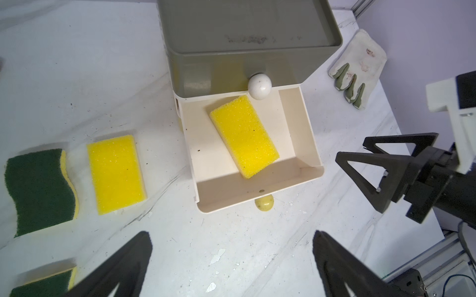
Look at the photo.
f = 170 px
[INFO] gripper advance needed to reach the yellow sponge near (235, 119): 0.199 m
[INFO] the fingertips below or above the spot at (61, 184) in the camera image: below
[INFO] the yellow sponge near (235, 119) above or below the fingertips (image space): above
